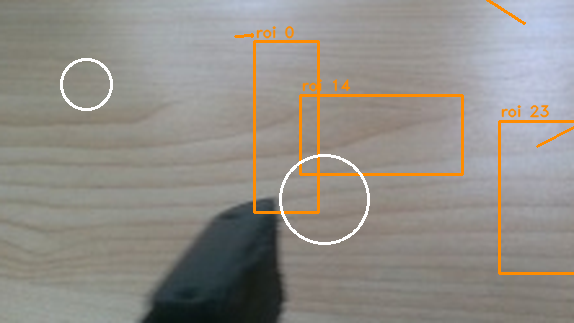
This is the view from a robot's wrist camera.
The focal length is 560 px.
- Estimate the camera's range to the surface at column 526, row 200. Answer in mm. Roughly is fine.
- Estimated at 155 millimeters.
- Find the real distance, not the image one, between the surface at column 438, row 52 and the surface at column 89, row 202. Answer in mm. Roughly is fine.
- Around 138 millimeters.
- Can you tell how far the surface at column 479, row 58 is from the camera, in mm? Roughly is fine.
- It's 214 millimeters away.
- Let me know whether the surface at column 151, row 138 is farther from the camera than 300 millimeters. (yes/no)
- No
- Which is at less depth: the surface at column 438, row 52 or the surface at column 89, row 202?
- Looks like the surface at column 89, row 202.
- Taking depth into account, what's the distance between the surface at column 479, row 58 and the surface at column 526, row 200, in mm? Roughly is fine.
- Somewhere around 78 millimeters.
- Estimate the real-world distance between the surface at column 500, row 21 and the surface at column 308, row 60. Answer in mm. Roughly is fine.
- Roughly 83 millimeters in a straight line.
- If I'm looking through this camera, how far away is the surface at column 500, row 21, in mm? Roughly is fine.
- It's 232 millimeters away.
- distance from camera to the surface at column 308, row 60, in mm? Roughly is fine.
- Around 233 millimeters.
